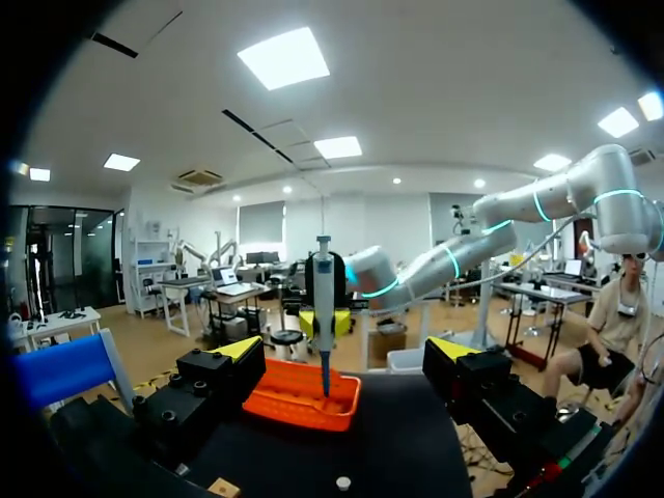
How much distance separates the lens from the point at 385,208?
16.775ft

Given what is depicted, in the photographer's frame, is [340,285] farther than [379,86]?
No

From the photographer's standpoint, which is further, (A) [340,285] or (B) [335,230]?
(B) [335,230]

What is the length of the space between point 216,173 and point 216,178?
7.73 inches

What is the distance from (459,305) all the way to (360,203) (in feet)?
10.56

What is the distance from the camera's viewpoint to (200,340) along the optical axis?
2319mm

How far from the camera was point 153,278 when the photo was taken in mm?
3203

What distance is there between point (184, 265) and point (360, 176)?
3393 mm

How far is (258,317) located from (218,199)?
3.81 meters

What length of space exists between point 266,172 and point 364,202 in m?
2.46

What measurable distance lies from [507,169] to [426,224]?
7.948ft

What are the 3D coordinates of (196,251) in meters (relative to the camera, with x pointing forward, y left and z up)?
(2.329, 1.830, 0.100)

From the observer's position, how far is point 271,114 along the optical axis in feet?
6.28

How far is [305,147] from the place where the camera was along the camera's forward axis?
2863 millimetres

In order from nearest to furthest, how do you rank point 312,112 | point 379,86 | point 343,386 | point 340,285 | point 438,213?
point 340,285 < point 343,386 < point 379,86 < point 312,112 < point 438,213

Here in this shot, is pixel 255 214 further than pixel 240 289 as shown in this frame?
Yes

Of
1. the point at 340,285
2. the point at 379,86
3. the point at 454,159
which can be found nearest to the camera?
the point at 340,285

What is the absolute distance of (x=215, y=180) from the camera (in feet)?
11.84

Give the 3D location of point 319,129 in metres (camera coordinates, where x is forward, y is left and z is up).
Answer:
(2.357, 0.288, 1.603)

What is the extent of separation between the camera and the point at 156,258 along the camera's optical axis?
3436 millimetres

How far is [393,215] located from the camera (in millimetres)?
5092

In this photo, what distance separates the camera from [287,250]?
5595mm

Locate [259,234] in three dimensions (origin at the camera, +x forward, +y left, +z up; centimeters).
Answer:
(571.5, 226.0, 67.3)
